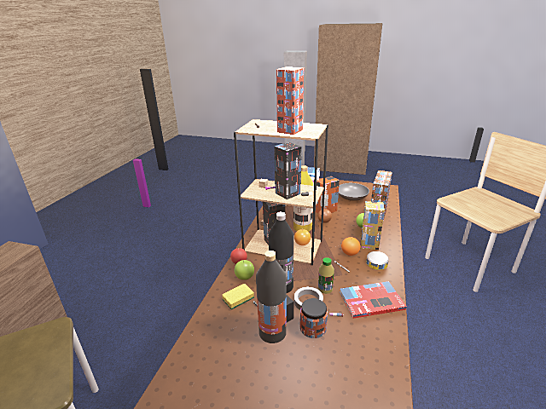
Is the sponge seen at (238, 296) farther from the camera than the jar seen at (313, 318), or is it the other way around? -> the sponge
Which lies at the greater depth: the surface at (298, 290) or the bottle seen at (271, 300)? -> the surface at (298, 290)
closer one? the surface at (18, 365) / the surface at (28, 253) -> the surface at (18, 365)
